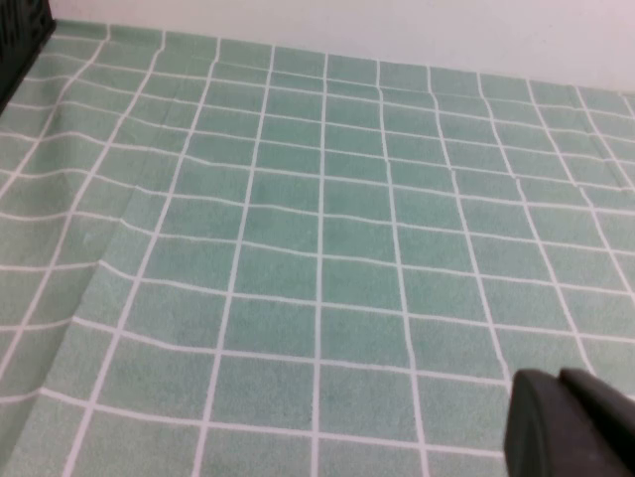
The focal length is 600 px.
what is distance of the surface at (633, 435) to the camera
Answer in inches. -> ~3.4 in
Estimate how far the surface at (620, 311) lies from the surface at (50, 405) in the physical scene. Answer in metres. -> ~0.315 m
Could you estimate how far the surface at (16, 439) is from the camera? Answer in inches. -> ~9.6 in
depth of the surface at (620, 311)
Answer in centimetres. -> ~36.1 cm
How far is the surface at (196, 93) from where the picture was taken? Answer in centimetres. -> ~47.3 cm
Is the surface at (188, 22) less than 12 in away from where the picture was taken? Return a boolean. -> false
